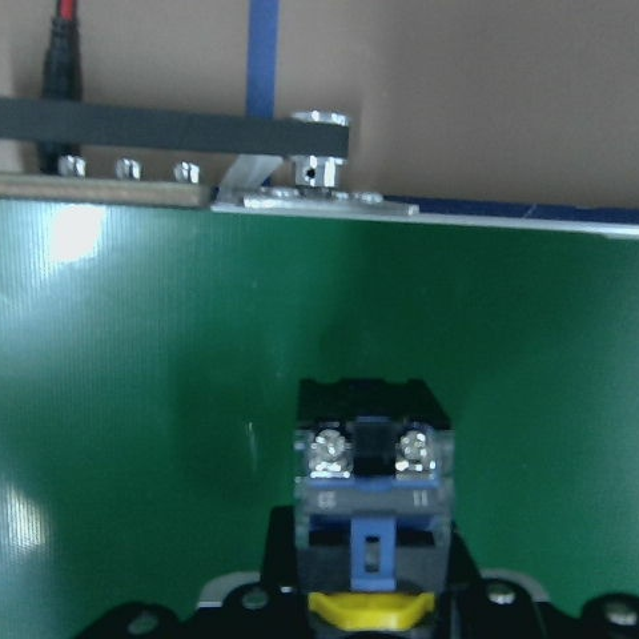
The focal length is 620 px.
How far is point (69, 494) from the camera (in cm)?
16.9
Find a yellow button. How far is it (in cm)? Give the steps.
Pixel: (352, 611)
Endpoints: (313, 611), (430, 611)
Size in the image = 430 − 313 = 117 px
Real size ≈ 2.4 cm
Depth = focal length × real size ÷ size in the image = 620 × 2.4 ÷ 117 = 12.7 cm
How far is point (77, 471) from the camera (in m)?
0.168
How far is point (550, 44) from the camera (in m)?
0.227
